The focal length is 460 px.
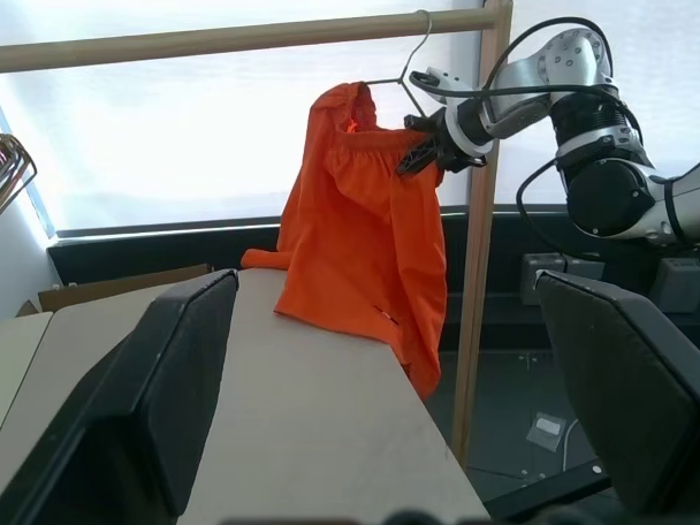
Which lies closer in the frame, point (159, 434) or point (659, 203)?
point (159, 434)

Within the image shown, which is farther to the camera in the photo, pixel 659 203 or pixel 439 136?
pixel 439 136

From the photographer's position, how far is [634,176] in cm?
35.2

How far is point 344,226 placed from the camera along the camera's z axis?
2.007 feet

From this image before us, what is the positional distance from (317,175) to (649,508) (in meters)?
0.58

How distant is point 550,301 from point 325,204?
53.4 centimetres

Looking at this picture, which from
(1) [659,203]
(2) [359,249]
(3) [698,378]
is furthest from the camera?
(2) [359,249]

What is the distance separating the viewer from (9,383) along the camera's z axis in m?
0.49

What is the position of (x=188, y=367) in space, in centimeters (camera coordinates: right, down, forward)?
(-2.7, 1.8, 7.5)

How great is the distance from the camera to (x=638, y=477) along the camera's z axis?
7.3 cm

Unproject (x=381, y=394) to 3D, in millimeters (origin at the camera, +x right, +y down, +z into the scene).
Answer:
(30, 129, 443)

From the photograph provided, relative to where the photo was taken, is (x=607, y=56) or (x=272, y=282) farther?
(x=272, y=282)

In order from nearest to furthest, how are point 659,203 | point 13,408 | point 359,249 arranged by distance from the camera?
point 659,203, point 13,408, point 359,249

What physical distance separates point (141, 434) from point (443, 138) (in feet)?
1.59

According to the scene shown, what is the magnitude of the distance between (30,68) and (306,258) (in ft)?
1.36

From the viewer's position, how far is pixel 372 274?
58.4 cm

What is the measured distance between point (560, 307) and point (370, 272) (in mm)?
489

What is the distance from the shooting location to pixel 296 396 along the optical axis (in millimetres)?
447

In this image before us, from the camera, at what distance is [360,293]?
1.883 feet

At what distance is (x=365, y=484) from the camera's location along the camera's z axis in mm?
357

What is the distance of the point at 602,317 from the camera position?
0.08 meters

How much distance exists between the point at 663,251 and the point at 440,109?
0.26m

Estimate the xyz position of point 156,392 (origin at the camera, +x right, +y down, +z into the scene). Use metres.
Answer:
(-0.028, 0.018, 0.063)
